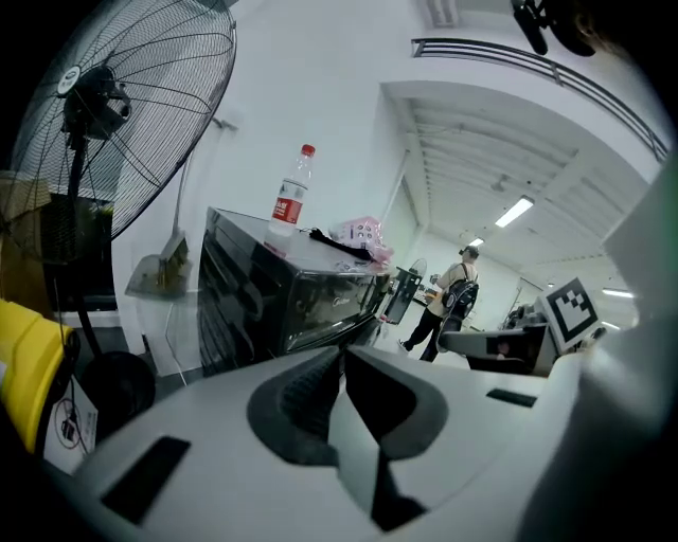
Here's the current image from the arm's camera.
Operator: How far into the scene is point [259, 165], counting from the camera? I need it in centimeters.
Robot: It's about 66.0 centimeters away.
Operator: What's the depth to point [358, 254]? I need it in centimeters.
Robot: The camera is 56.9 centimeters from point [358, 254].
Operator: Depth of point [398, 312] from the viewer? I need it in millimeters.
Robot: Roughly 2971 millimeters from the viewpoint.
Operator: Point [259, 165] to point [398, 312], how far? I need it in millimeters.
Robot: Just about 3097 millimeters.
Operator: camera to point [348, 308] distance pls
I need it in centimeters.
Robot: I'd estimate 30.6 centimeters.
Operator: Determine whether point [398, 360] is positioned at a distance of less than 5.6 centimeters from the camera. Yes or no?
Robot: no
